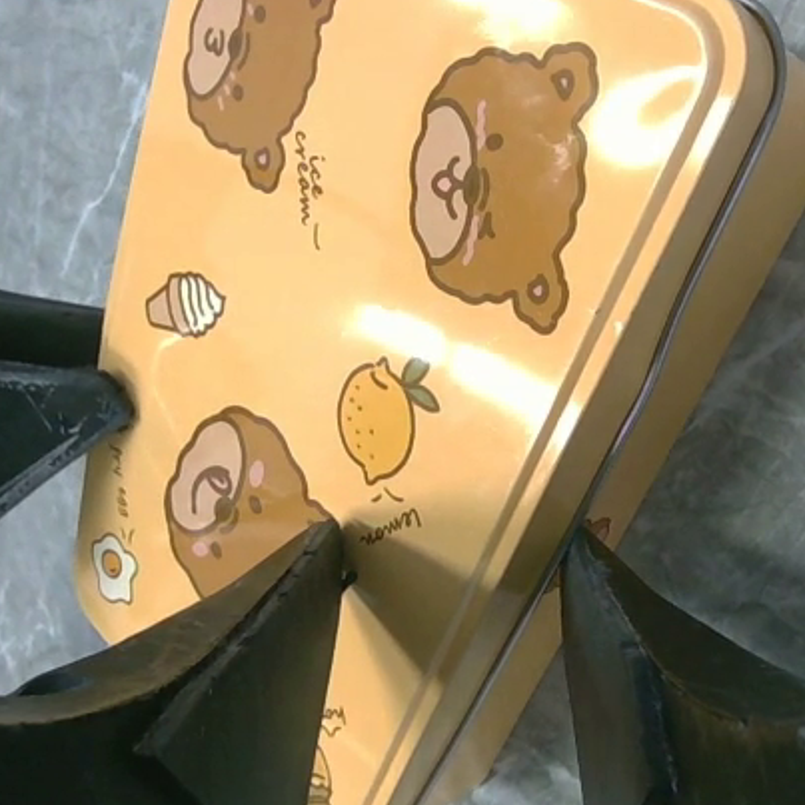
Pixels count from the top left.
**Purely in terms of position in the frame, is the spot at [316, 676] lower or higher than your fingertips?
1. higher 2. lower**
2. lower

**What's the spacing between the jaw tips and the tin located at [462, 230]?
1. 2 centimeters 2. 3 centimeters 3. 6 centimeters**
3. 6 centimeters

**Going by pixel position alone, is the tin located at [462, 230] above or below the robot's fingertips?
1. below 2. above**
2. above

